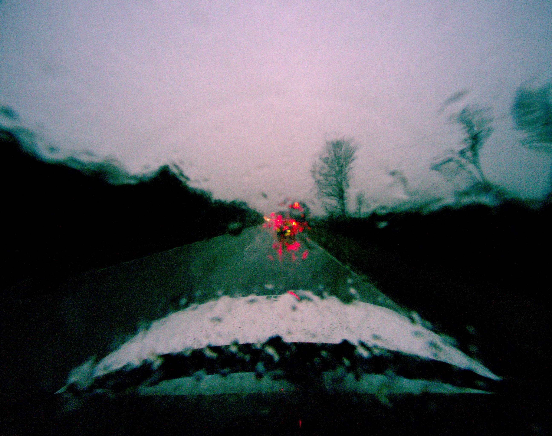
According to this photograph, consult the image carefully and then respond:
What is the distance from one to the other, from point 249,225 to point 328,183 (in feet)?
61.0

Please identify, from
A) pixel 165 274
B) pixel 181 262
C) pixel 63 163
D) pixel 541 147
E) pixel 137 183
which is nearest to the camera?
pixel 165 274

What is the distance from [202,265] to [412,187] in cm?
1126

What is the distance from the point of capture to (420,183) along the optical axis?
1098cm

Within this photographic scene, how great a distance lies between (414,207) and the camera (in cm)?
1126

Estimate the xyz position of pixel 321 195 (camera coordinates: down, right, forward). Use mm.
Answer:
(-3999, 7794, 38584)

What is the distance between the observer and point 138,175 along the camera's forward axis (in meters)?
18.3

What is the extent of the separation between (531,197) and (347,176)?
917 inches

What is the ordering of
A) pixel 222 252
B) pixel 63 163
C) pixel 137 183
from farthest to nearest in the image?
pixel 137 183
pixel 63 163
pixel 222 252

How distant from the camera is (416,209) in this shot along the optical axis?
11.3 m

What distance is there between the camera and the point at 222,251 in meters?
9.70

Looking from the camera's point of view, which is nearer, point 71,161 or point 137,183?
point 71,161

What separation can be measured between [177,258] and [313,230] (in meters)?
17.1

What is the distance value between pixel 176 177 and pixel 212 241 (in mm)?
10542

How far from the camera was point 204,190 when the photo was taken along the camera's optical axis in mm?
31929

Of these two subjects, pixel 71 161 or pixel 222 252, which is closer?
pixel 222 252

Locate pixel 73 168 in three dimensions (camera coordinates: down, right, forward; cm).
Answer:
(-241, -1034, 1033)

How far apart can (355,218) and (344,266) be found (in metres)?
16.5

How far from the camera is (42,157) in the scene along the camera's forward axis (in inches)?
368

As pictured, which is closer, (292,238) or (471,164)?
(292,238)

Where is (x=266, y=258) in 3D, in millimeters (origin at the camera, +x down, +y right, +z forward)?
(1576, -513, 7856)

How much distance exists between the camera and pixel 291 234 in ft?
54.8

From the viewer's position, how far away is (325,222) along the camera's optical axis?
3048 cm
